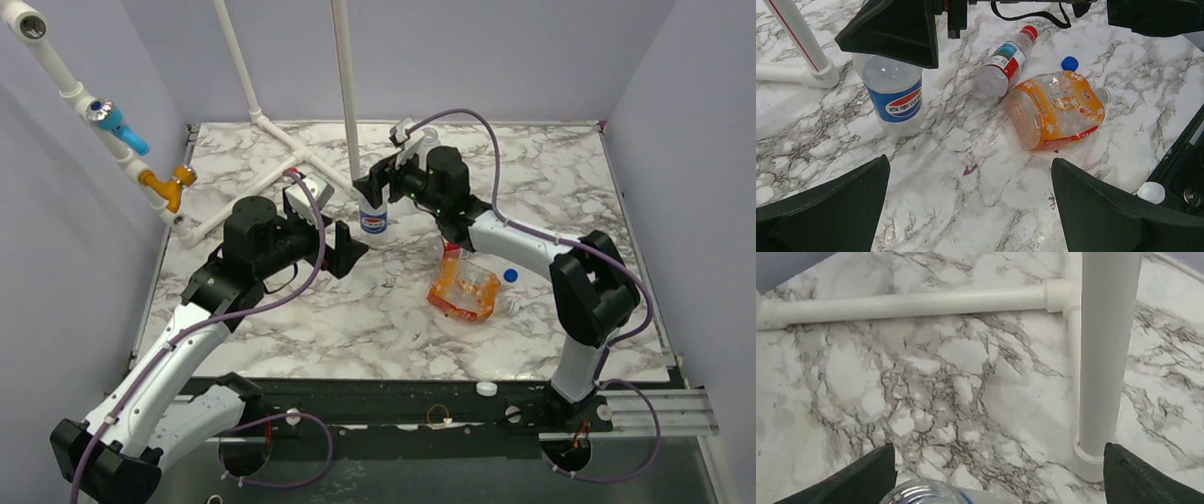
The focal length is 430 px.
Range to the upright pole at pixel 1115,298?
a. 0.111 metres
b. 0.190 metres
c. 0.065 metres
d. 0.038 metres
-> b.
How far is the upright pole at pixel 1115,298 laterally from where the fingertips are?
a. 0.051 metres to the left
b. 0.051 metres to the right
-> b.
